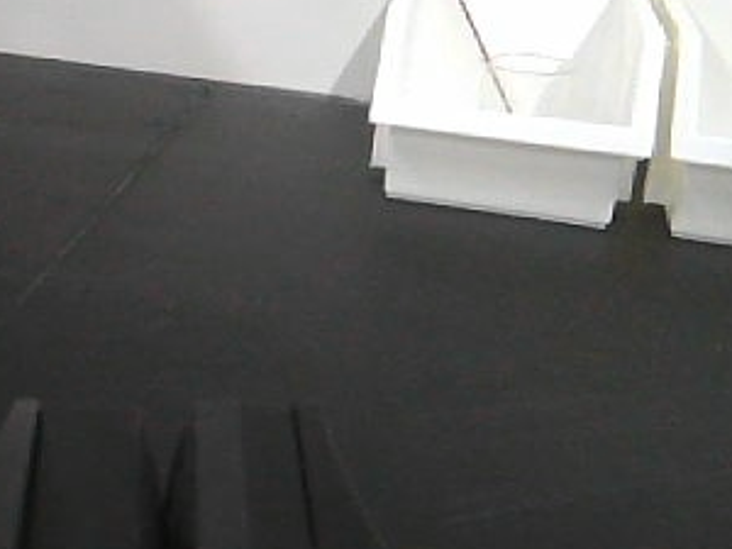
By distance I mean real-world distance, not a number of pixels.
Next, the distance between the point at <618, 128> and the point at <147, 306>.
288 millimeters

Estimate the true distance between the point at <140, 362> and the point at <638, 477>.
203 millimeters

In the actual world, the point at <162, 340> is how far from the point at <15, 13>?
491 millimeters

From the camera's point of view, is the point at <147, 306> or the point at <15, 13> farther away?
the point at <15, 13>

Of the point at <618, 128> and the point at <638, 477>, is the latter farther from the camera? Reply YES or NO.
NO

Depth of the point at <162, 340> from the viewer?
538 millimeters

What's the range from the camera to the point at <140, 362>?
518 millimeters

